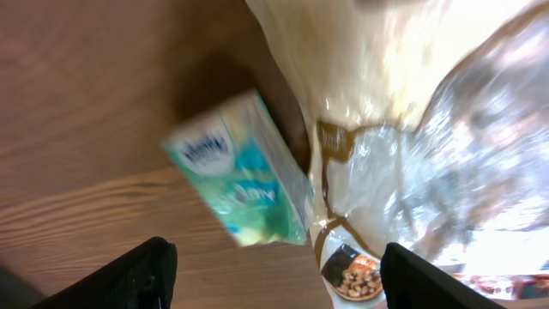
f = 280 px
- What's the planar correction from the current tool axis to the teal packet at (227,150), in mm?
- Left: 21 millimeters, then up: 19 millimeters
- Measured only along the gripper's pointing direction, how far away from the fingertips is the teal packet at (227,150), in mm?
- 43 millimeters
